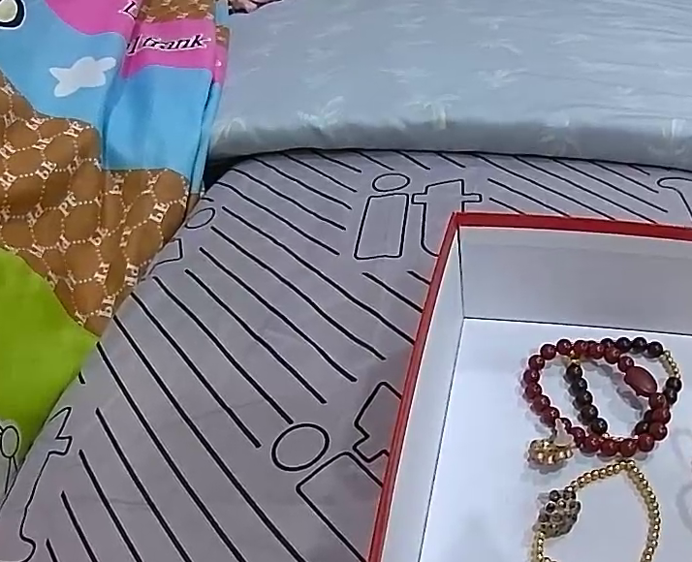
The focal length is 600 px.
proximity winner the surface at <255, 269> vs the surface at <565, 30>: the surface at <255, 269>
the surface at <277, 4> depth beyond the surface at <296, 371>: 0.568 m
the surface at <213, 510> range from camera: 0.244 m
